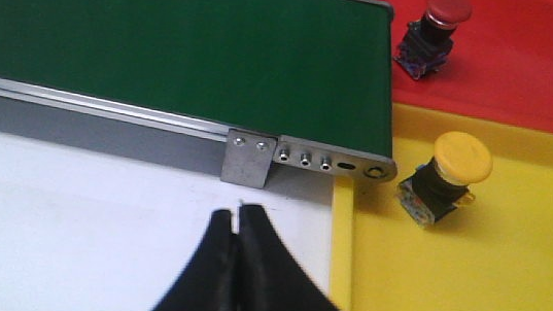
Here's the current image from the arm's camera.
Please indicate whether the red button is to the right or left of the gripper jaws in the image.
right

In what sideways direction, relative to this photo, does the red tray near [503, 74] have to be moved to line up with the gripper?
left

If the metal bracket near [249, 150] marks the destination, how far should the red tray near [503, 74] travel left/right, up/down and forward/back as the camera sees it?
left: 24.3 centimeters / down: 6.1 centimeters / back: 13.4 centimeters

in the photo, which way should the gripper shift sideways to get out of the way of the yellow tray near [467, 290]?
left

